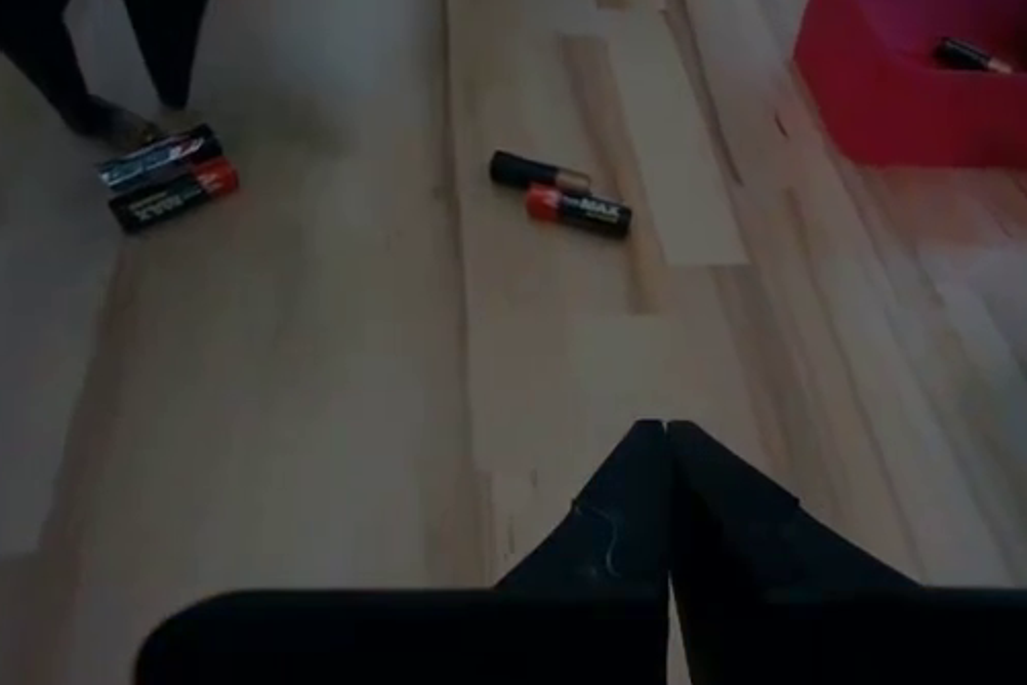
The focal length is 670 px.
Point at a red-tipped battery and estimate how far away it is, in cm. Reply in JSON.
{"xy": [577, 210], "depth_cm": 30.4}
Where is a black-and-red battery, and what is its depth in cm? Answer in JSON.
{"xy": [167, 179], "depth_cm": 27.6}
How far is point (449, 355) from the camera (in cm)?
26.6
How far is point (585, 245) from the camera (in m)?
0.31
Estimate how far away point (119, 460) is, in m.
0.23
